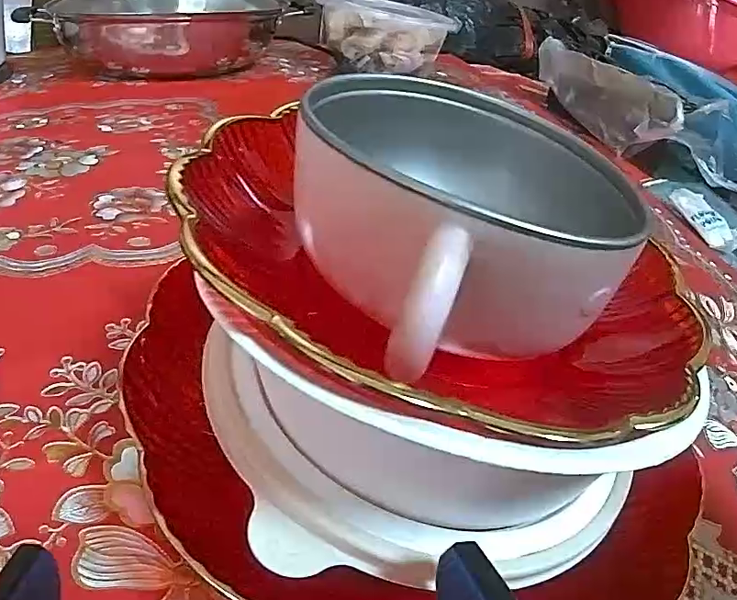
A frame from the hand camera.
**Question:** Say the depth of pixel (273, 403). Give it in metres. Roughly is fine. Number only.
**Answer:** 0.15

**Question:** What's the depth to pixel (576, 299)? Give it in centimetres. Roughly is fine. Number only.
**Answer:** 13

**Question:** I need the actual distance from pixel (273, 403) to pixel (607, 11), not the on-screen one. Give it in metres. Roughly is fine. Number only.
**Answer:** 1.48

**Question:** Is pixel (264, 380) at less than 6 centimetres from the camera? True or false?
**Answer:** False.

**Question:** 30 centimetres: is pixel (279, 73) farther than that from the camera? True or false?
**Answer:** True.

